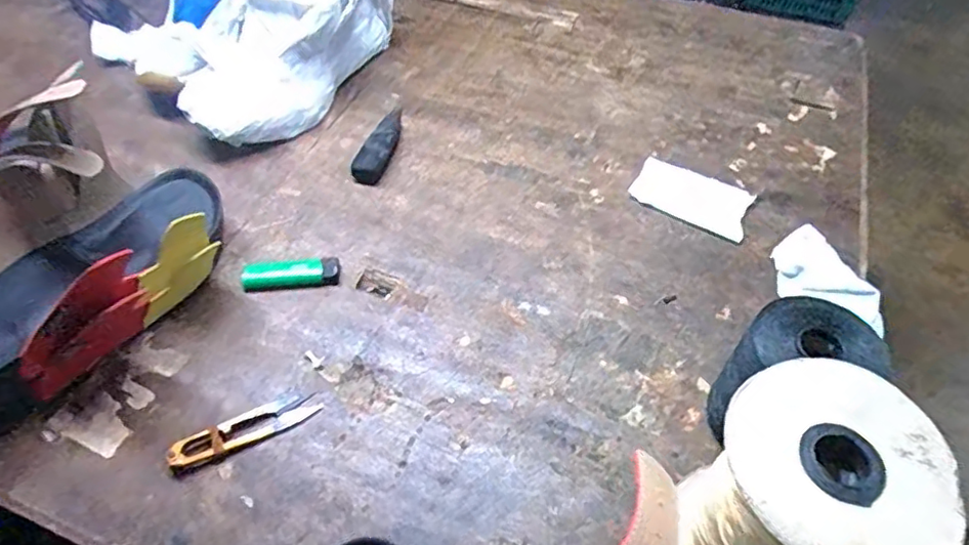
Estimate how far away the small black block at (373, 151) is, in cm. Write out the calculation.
Endpoints: (401, 109), (358, 183)
Physical size ≈ 8.8 cm
Size in pixels = √((401 − 358)² + (183 − 109)²) = 86 px
Focal length ≈ 600 px
Depth = focal length × physical size ÷ size in pixels = 600 × 8.8 ÷ 86 = 61.4 cm
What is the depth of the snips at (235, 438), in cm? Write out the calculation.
Endpoints: (168, 466), (320, 403)
Physical size ≈ 11.8 cm
Size in pixels = √((320 − 168)² + (466 − 403)²) = 165 px
Depth = focal length × physical size ÷ size in pixels = 600 × 11.8 ÷ 165 = 42.9 cm
